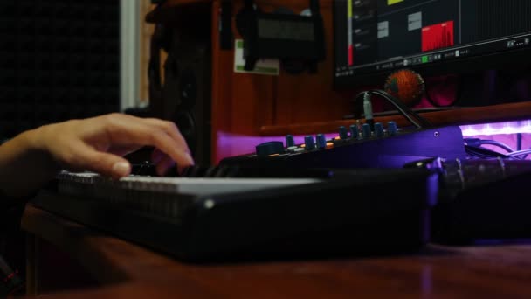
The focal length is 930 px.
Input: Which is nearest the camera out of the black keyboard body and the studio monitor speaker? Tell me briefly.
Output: The black keyboard body is closer.
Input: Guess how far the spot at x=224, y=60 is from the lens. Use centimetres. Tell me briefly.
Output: It's roughly 142.3 centimetres from the lens.
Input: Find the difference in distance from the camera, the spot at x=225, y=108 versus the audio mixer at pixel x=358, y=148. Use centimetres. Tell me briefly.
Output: About 52.1 centimetres further away.
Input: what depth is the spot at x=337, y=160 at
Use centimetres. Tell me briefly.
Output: 89.9 centimetres from the camera.
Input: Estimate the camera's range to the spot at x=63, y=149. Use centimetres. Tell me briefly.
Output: I'd estimate 76.9 centimetres.
